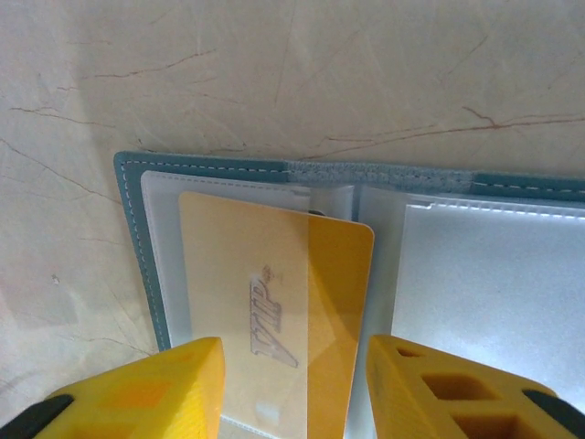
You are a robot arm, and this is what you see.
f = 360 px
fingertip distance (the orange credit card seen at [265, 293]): 1.9 centimeters
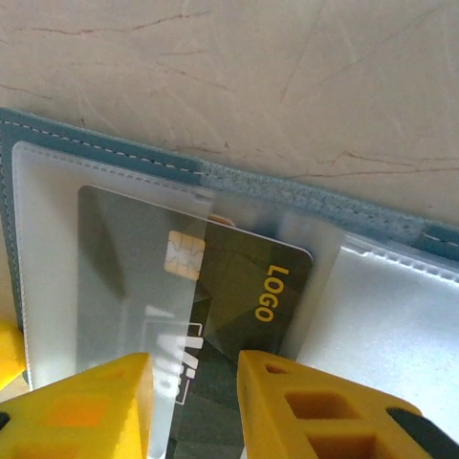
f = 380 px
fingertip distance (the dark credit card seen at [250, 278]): 2.9 centimeters
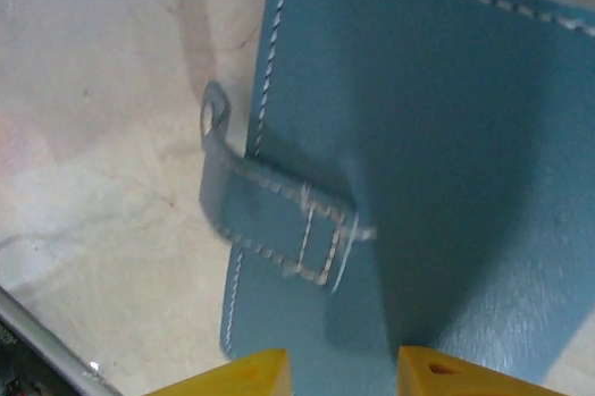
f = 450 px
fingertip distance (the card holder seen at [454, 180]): 4.6 centimeters
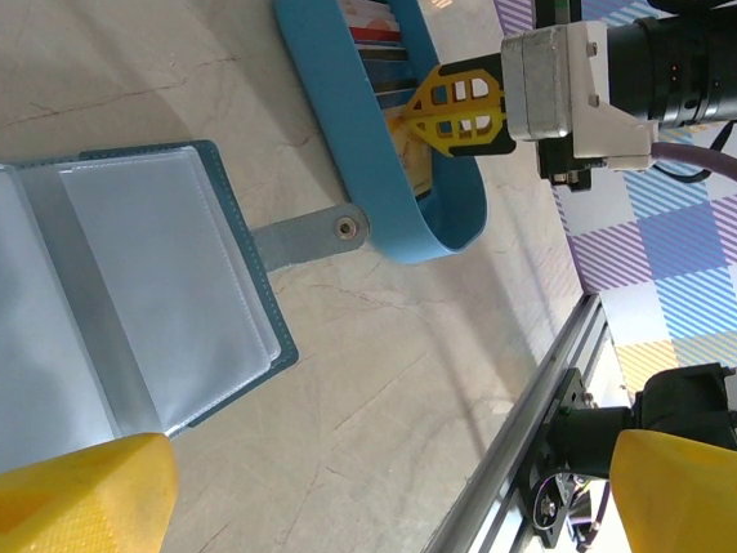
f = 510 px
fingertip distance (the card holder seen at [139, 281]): 12.1 centimeters
